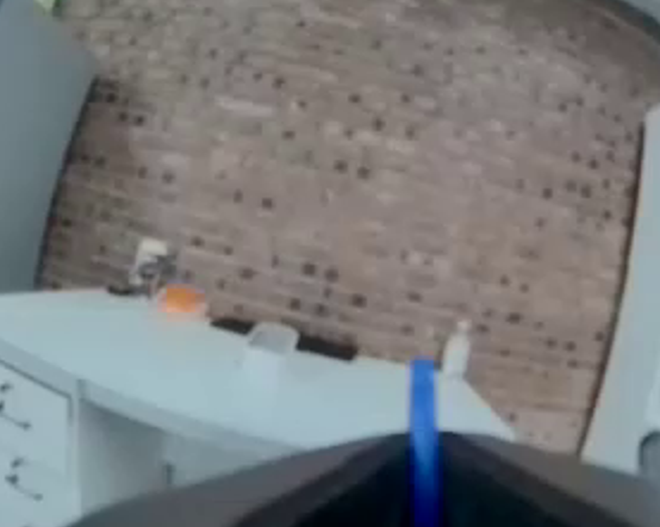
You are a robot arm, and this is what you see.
Q: closer to camera: the spot at pixel (x=279, y=34) or the spot at pixel (x=651, y=339)?
A: It's the spot at pixel (x=651, y=339).
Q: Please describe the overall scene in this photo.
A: A white desk with drawers on its left side stands against a brick wall, seen at a tilt and slightly blurred. A few small items sit on it, including something orange, a pale container and a long dark object along the back. A dark shape with a blue strip shows at the bottom edge of the view.
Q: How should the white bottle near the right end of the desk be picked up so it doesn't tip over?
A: Grip its body gently and lift straight up.
Q: Depth of the spot at pixel (x=370, y=280) from the viewer? A rough figure will do.
A: 1142 millimetres from the camera.
Q: Order the point at (x=425, y=454) and the spot at pixel (x=182, y=232) by distance to the camera: which is closest?
A: That would be the point at (x=425, y=454).
